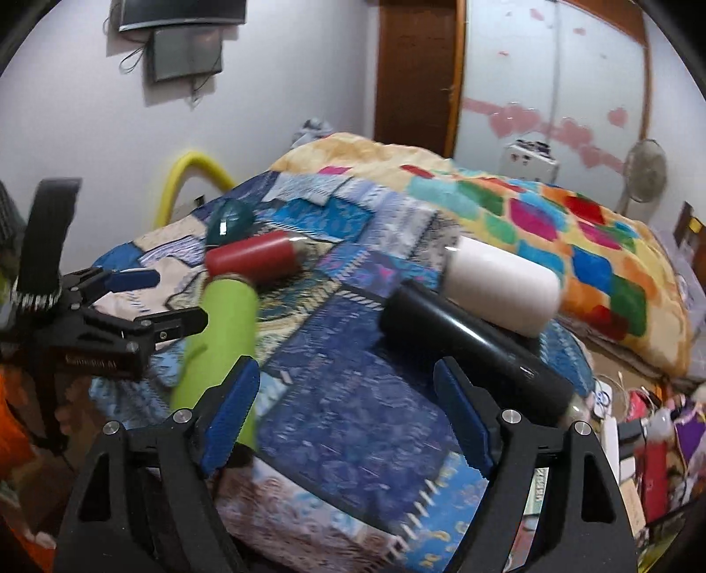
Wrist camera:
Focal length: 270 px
### Checking: how far is the spot at 411,191 from my camera right now? Use meters.
Around 0.589 m.

### Ranking the spot at 471,111 and the spot at 232,291 by distance from the camera, which comes out farther?
The spot at 471,111 is deeper.

### Camera-to-spot at 400,324 range? Use meters.
I'd say 0.232 m.

